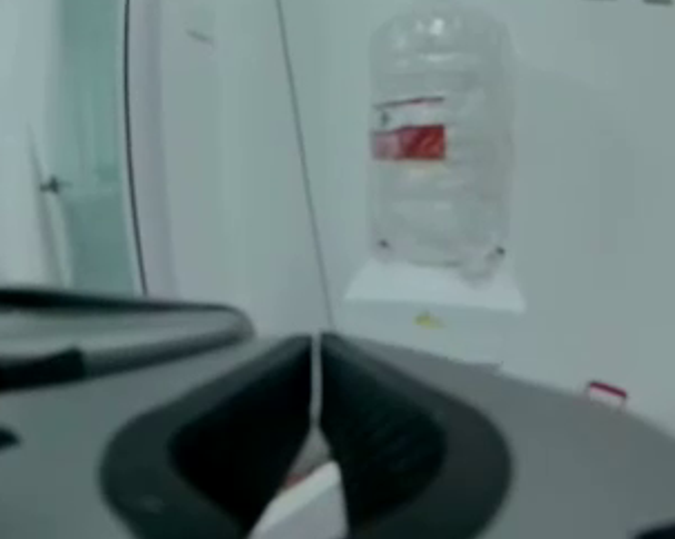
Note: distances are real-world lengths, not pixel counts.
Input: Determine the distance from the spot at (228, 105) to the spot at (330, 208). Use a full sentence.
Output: Between the spot at (228, 105) and the spot at (330, 208), the distance is 402 mm.
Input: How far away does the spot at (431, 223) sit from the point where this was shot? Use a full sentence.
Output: The distance between the lens and the spot at (431, 223) is 537 mm.
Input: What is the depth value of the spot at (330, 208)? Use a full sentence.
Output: The distance between the lens and the spot at (330, 208) is 816 mm.
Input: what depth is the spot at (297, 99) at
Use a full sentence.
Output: Along the camera's viewing axis, the spot at (297, 99) is 741 mm out.
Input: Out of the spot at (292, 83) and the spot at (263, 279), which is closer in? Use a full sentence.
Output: Measured from the camera, the closer of the spot at (292, 83) and the spot at (263, 279) is the spot at (292, 83).
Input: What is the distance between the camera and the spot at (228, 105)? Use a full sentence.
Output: The distance from the camera to the spot at (228, 105) is 801 mm.
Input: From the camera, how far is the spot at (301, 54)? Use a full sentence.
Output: The distance from the camera to the spot at (301, 54) is 698 mm.
